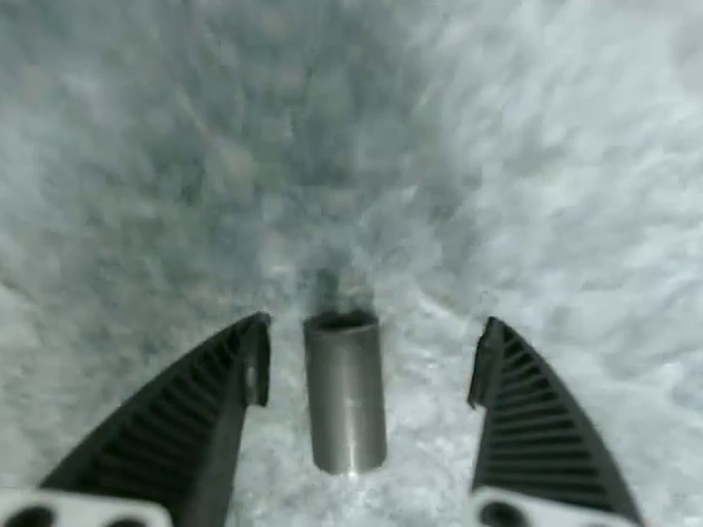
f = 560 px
<question>what length is the sleeve at (345, 394)</question>
<answer>36 millimetres</answer>
<question>The sleeve at (345, 394) width?</question>
<answer>17 millimetres</answer>
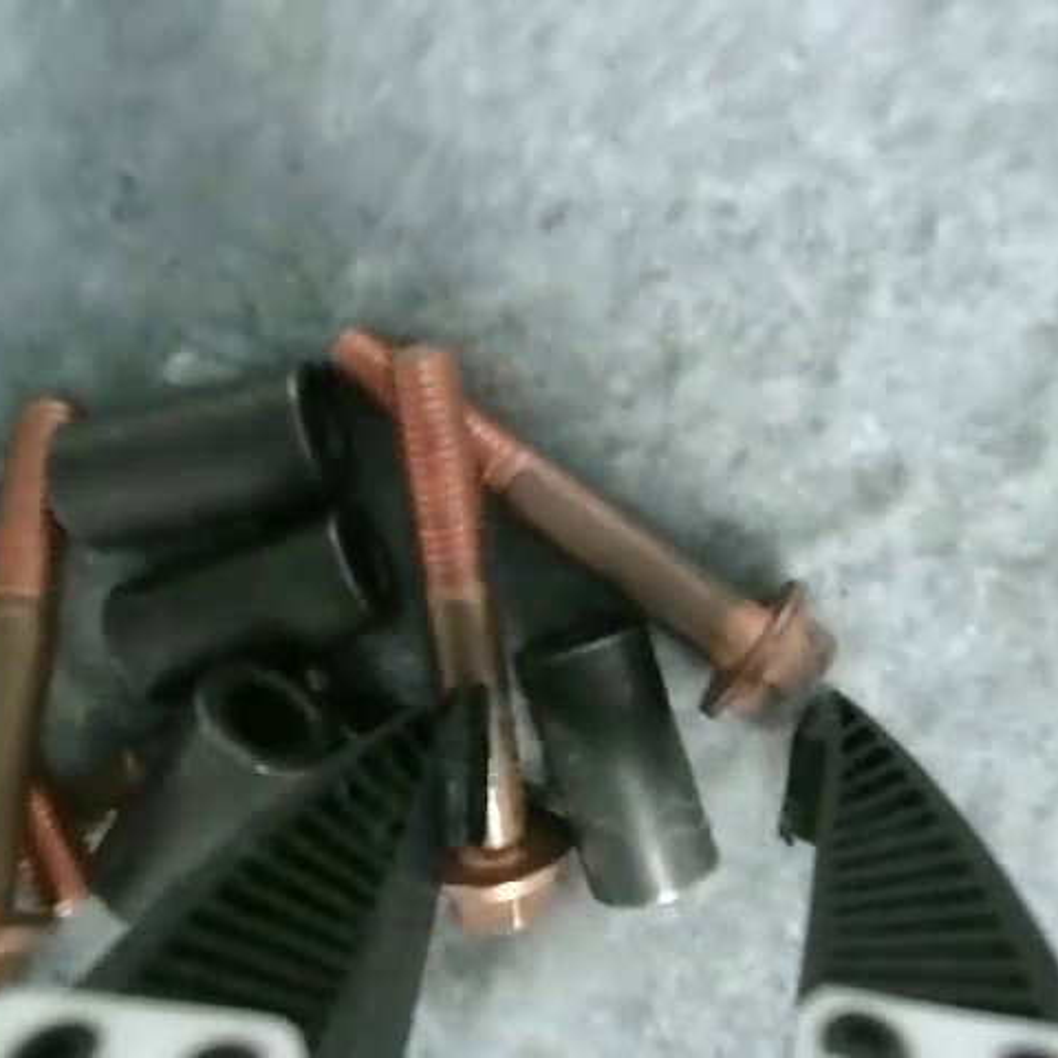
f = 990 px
<question>what length is the black sleeve at (618, 759)</question>
<answer>36 millimetres</answer>
<question>The black sleeve at (618, 759) width?</question>
<answer>19 millimetres</answer>
